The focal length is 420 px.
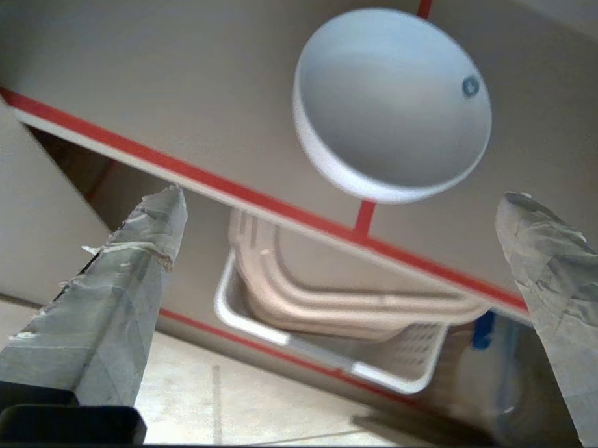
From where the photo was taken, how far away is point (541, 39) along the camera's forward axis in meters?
0.346

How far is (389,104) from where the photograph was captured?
10.84 inches

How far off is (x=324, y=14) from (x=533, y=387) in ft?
1.525

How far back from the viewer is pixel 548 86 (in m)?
0.334

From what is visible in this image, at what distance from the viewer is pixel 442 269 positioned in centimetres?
27.6

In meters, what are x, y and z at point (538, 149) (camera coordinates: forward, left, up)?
(0.316, -0.182, 0.057)

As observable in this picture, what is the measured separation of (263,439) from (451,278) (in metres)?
0.539

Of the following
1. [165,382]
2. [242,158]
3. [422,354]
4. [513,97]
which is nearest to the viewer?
[242,158]

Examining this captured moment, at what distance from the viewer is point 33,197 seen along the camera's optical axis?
309 mm

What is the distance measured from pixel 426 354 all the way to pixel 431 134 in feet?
1.050

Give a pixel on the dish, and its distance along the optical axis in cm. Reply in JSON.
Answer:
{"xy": [390, 106], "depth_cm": 27.5}

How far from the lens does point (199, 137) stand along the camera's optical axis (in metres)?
0.265

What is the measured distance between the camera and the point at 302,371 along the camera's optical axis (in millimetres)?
621

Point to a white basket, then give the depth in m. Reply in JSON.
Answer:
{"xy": [346, 358], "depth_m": 0.466}

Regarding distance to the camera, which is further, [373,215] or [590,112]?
[590,112]

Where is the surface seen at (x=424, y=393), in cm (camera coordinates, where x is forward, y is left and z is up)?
(62.2, -18.8, -25.3)

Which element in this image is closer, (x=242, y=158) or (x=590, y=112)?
(x=242, y=158)

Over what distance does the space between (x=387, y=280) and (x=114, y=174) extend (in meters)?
0.505

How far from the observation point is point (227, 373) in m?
0.695
